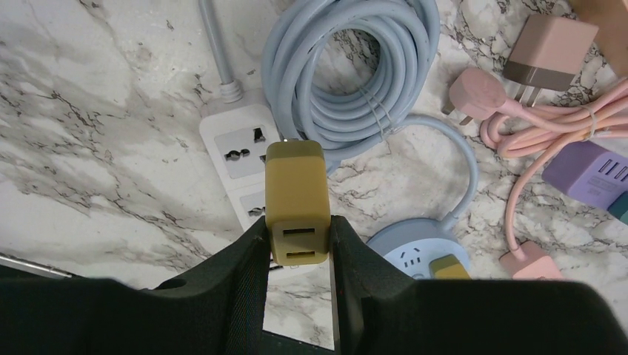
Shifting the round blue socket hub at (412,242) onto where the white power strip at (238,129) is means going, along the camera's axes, 13.6 cm to the left, 8.8 cm up and 8.0 cm back.
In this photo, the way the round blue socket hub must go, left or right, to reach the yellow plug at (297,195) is left.
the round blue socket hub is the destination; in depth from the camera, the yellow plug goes farther
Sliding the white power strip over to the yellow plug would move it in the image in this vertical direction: down.
